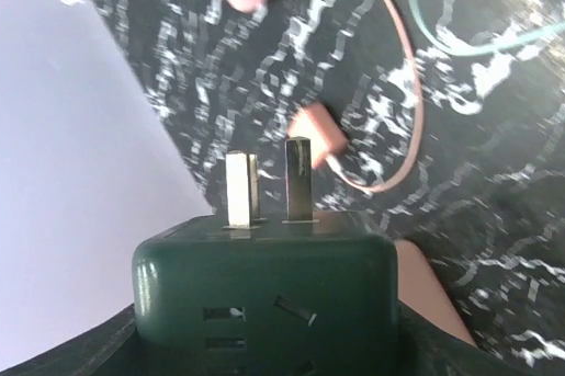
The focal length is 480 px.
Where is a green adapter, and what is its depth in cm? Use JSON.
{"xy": [266, 291], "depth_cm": 9.9}
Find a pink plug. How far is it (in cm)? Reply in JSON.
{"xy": [244, 0], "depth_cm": 40.7}
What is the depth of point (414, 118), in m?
0.349
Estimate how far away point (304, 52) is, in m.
0.414
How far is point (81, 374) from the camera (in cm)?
8.0
